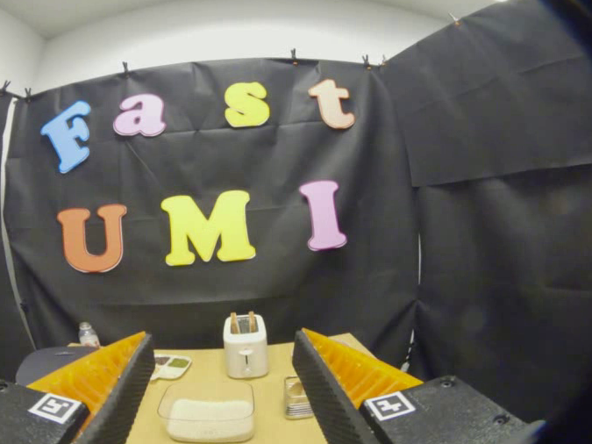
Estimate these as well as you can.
[INFO] depth reading for the point at column 75, row 296 (millimeters): 862
[INFO] the point at column 300, row 88 z-depth (millimeters): 1241
[INFO] direct distance the point at column 75, row 296–the point at column 368, row 267 (millimeters): 1268
[INFO] more remote of the point at column 281, row 290 and the point at column 385, row 123: point at column 385, row 123
[INFO] lens-to-point at column 368, row 267 distance (millimeters): 1204
[INFO] estimated depth of the point at column 332, row 254 (millimeters): 1173
[INFO] the point at column 173, row 67 depth (millimeters): 1070
[INFO] spatial distance the point at column 173, row 67 to the point at column 300, row 88 (millimeters): 626
